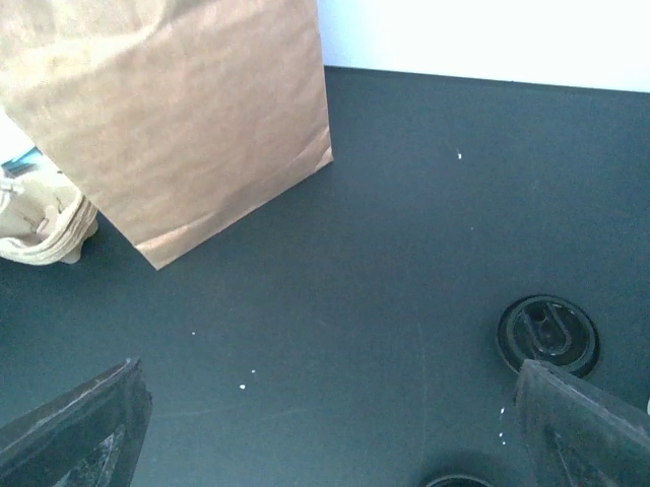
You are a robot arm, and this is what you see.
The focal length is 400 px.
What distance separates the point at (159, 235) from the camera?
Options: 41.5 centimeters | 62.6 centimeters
41.5 centimeters

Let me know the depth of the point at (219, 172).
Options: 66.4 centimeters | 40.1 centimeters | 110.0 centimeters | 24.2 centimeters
40.1 centimeters

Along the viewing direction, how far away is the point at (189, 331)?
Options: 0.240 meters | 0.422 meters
0.422 meters

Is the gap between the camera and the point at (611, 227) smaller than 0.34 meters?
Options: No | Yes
No

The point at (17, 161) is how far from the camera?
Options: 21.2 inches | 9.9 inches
21.2 inches

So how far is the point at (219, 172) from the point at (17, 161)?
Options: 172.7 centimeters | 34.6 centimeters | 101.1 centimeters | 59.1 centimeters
34.6 centimeters

